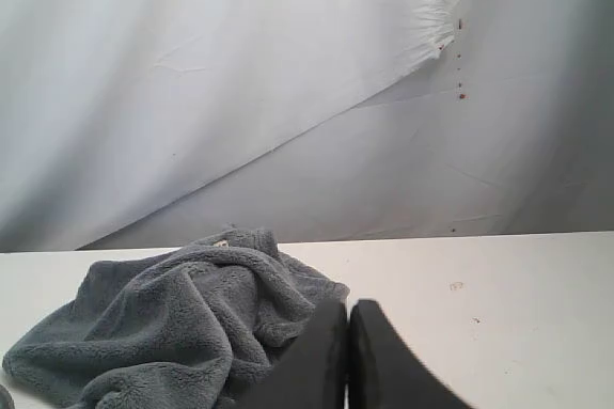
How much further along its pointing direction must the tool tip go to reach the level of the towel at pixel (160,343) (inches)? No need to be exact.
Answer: About 10 inches.
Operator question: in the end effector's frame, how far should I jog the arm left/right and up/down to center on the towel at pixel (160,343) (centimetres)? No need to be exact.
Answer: You'd move 14 centimetres left and 16 centimetres down.
